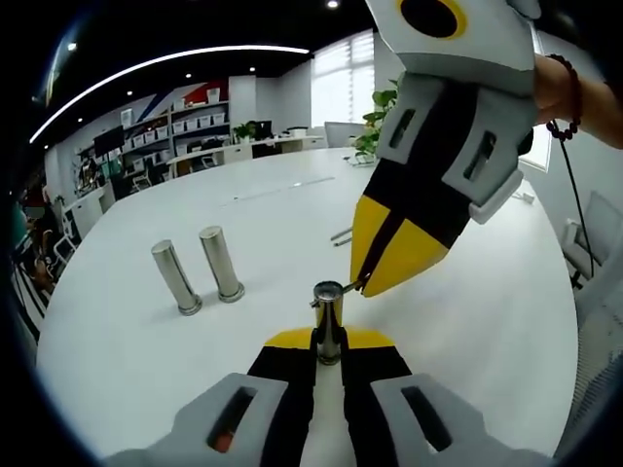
- Any idea how far the surface at (492,288) is from the metal pin at (328,309) (millimetres)? Leave out the unit.
= 188
- From the camera, how far is the surface at (204,346) (millimetres)? Leave out the unit.
= 118
- I'd like to know which is nearer the camera: the surface at (322,159) or the metal pin at (328,309).
= metal pin at (328,309)
- Let me know whether the surface at (439,370) is farther from the camera than 160 mm.
= No.
- Measure the surface at (422,274) to the surface at (322,159), straight line. In millimetres, please. Leave out the unit.
= 739
